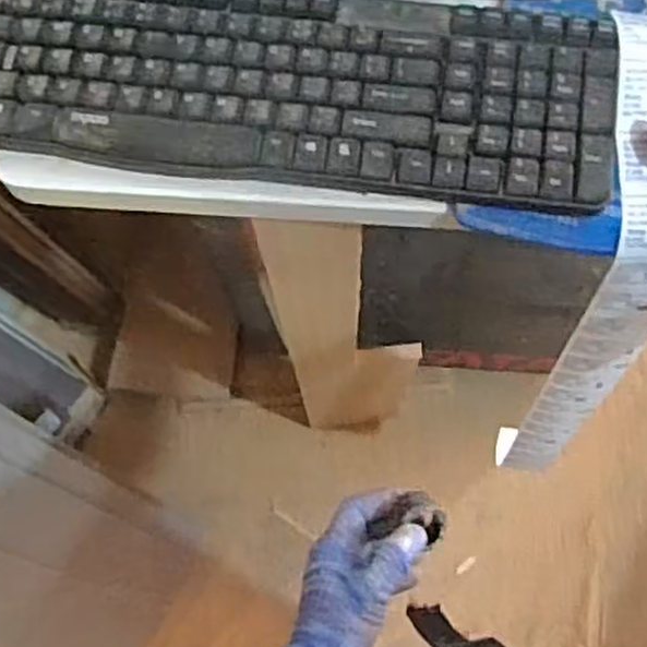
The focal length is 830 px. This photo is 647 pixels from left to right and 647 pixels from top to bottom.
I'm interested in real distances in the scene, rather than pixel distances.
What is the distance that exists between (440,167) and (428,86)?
0.172 feet

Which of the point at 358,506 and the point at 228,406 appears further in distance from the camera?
the point at 228,406

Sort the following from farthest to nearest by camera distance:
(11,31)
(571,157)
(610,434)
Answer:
(610,434)
(11,31)
(571,157)

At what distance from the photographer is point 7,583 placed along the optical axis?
1.22 metres

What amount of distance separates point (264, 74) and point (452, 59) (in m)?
0.11

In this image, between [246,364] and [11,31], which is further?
[246,364]

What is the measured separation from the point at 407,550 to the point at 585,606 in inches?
42.94

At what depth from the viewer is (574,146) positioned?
18.27 inches

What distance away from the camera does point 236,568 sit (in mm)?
1614

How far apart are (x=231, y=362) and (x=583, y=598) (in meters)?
0.79

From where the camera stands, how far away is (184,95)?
19.45 inches

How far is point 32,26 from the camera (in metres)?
0.52

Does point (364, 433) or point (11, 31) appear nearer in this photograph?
point (11, 31)

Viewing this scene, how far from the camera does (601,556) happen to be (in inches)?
59.59

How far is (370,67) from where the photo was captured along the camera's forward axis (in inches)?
19.30

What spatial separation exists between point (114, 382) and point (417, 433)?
23.51 inches

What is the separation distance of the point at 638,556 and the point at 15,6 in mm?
1398

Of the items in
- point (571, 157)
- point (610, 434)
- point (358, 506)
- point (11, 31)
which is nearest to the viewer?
point (571, 157)

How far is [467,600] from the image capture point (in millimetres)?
1514

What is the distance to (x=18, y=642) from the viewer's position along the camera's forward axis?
129.1cm

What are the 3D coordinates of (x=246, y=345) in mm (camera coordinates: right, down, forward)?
(-150, 42, 1636)

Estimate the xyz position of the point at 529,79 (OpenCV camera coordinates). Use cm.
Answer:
(12.2, -14.5, 47.9)

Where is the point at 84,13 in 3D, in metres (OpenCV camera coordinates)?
(-0.148, -0.192, 0.518)
